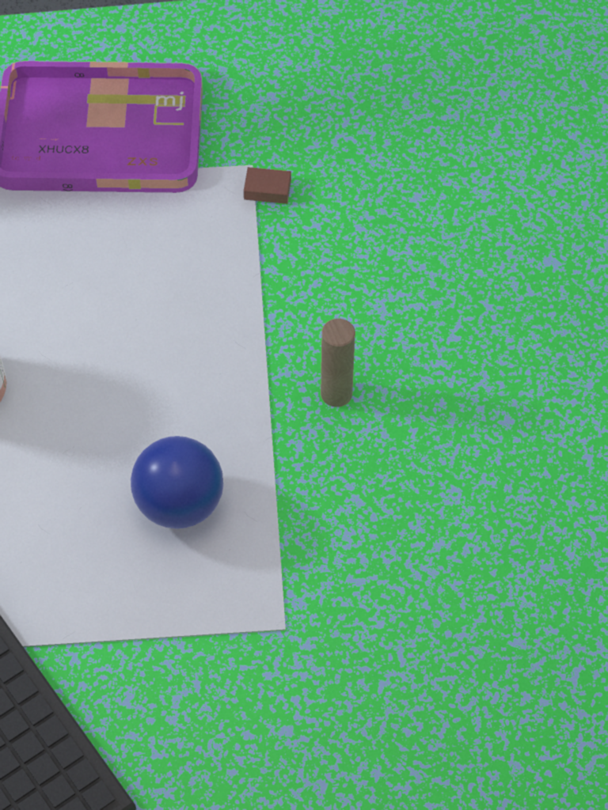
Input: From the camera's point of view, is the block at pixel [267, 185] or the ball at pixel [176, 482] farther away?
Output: The block is the more distant one.
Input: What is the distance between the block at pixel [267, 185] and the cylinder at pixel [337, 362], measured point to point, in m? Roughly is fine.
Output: Best guess: 0.2 m.
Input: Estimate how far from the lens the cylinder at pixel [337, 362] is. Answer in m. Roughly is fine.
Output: 1.3 m or so.
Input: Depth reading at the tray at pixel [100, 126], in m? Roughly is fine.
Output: 1.5 m.
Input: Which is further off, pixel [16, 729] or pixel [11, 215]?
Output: Pixel [11, 215] is the farther one.
